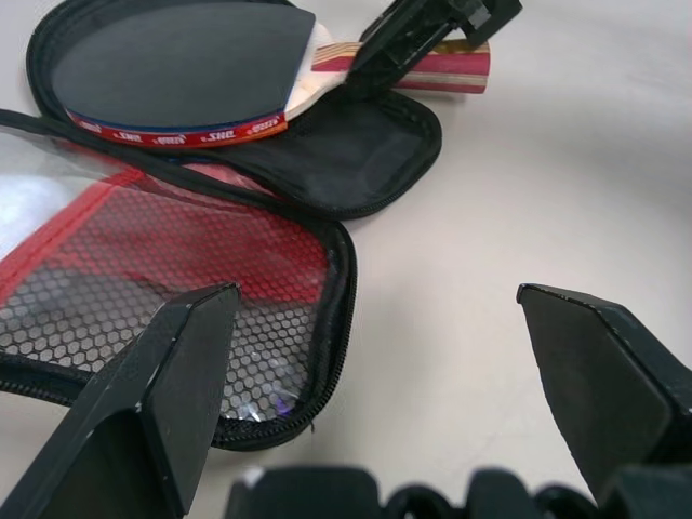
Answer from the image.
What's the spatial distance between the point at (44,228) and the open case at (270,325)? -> That's roughly 0.093 m.
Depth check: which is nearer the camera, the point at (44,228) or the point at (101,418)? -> The point at (101,418) is in front.
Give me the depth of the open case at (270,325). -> I'd say 0.157 m.
